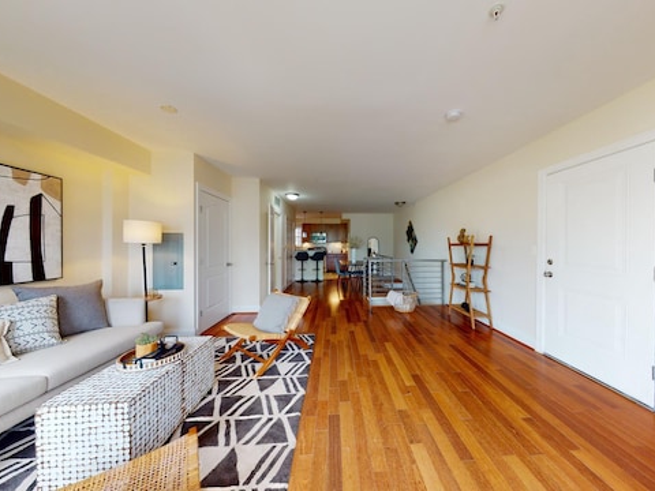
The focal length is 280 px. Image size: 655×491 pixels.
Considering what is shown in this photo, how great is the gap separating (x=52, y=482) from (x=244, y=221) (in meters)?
3.97

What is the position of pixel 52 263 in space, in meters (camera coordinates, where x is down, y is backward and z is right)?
(0.19, -3.09, -2.74)

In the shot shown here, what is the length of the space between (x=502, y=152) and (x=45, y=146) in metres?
5.07

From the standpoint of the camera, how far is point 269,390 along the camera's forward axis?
2.44m

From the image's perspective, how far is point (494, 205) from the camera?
12.9 feet

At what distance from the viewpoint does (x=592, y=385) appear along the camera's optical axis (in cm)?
228

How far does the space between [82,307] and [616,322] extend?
4824 millimetres

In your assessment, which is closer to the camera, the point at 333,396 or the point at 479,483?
the point at 479,483

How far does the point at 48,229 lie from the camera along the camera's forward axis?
3.04 metres

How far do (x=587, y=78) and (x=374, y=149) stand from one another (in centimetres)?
204

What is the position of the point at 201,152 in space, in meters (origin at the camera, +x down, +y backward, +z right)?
(-1.22, -3.82, -1.61)

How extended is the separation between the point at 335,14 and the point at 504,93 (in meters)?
1.50

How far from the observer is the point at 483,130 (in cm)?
280

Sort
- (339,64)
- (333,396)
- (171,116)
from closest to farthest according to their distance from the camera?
1. (339,64)
2. (333,396)
3. (171,116)

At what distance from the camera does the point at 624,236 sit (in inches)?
82.8

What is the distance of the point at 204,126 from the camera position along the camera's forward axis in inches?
117

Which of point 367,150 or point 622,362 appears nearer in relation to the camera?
point 622,362

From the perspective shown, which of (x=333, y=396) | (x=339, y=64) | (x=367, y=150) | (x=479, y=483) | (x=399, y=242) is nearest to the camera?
(x=479, y=483)

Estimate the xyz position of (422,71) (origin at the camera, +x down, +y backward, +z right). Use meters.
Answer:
(-1.21, -1.89, 0.68)

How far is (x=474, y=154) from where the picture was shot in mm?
3599

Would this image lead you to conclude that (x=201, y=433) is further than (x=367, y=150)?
No

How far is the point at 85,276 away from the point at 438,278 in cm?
596

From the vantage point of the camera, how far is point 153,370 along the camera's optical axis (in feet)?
6.41
